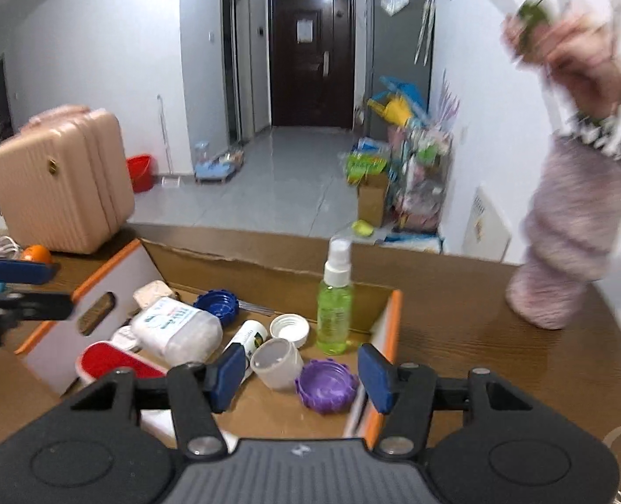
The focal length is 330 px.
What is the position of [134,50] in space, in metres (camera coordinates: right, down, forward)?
(-1.490, -1.767, 2.118)

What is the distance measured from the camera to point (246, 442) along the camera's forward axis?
5.7 cm

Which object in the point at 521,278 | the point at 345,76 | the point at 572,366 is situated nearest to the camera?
the point at 572,366

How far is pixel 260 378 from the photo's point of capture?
285 millimetres

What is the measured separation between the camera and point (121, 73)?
224.2 cm

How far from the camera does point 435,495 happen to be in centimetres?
4.3

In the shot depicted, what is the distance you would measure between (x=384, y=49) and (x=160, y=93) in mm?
1914

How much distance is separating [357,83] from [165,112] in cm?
271.0

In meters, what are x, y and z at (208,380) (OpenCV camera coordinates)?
(-0.033, 0.042, 0.098)

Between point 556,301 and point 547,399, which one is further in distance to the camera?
point 556,301

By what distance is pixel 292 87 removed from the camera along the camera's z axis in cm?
418.7

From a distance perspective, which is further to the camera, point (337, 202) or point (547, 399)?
point (337, 202)

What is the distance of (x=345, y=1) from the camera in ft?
11.160

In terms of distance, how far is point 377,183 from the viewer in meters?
2.076

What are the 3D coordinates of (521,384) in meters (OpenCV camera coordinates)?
(0.237, 0.143, 0.287)

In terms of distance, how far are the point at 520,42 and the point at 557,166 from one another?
15.0cm

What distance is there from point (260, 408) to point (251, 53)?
4248 millimetres

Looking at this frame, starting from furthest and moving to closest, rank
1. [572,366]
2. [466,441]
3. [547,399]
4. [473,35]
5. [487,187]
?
[473,35] > [487,187] > [572,366] > [547,399] > [466,441]

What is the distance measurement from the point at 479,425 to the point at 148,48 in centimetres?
305.0

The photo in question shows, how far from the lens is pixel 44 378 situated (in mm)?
238

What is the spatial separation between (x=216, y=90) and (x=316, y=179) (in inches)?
55.31

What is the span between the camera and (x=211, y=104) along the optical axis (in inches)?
112.68

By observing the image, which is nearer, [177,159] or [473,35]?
[473,35]
